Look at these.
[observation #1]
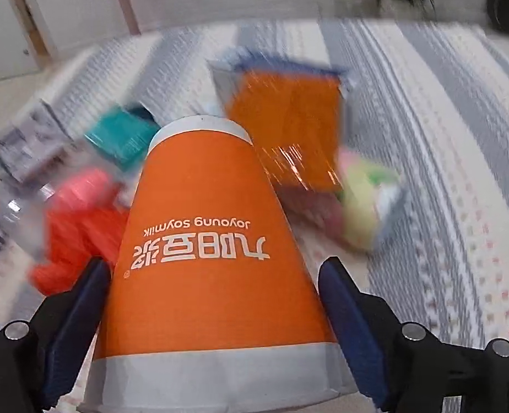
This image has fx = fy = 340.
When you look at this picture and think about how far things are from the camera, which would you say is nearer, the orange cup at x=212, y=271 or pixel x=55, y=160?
orange cup at x=212, y=271
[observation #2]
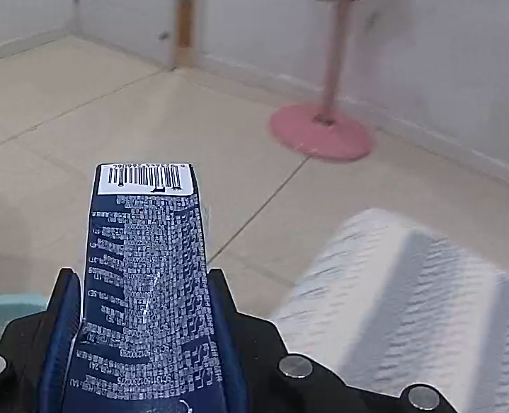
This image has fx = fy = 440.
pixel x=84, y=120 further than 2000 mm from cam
no
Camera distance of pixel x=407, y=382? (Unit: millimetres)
330
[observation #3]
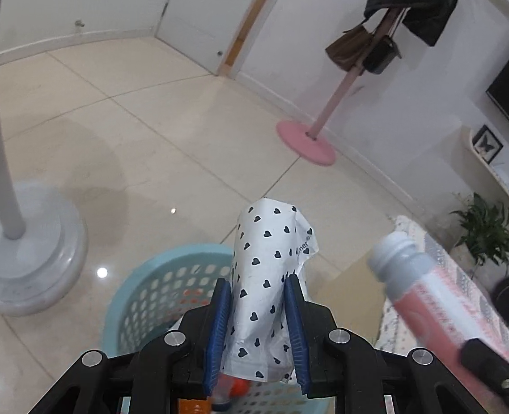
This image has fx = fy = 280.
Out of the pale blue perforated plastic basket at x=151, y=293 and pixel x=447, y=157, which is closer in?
pale blue perforated plastic basket at x=151, y=293
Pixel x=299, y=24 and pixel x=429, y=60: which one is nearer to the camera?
pixel x=429, y=60
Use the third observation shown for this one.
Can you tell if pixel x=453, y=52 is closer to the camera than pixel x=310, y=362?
no
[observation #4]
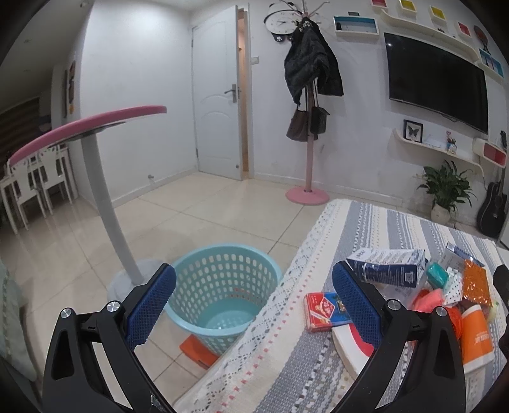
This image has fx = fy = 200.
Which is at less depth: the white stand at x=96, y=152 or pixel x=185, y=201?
white stand at x=96, y=152
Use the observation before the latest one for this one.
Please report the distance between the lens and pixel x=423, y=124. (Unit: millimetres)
1341
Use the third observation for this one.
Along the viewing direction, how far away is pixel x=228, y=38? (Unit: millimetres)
1514
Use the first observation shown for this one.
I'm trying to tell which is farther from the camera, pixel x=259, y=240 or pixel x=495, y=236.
pixel x=495, y=236
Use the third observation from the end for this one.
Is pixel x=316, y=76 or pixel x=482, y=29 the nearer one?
pixel x=482, y=29
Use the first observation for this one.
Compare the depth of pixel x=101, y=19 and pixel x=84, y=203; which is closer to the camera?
pixel x=84, y=203
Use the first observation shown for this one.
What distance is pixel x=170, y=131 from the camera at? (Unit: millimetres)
142
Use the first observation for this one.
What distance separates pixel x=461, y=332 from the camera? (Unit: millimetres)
160
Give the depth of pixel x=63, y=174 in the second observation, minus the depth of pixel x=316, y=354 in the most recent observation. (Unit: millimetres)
948
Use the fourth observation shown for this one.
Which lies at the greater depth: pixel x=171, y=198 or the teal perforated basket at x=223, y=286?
pixel x=171, y=198
